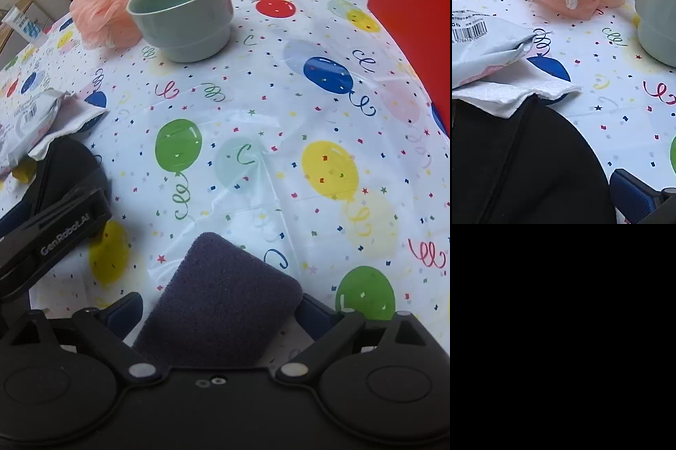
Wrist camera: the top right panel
(1) ok so the black pouch @ column 503, row 166 and the spot at pixel column 657, row 101, which one is further away from the camera in this shot
Solution: the spot at pixel column 657, row 101
(2) How much distance lies between the tabletop @ column 661, row 90 and the black pouch @ column 503, row 166, point to point?
Solution: about 0.150 meters
(3) distance from camera to the spot at pixel column 600, row 15?
Solution: about 0.298 meters
(4) How far does the spot at pixel column 658, row 187 sit from the spot at pixel column 611, row 95?
Solution: about 0.078 meters
(5) Depth estimate for the tabletop @ column 661, row 90, please.
Solution: about 0.231 meters
(6) So how far is the spot at pixel column 586, row 65 from the spot at pixel column 600, row 15?
Solution: about 0.084 meters
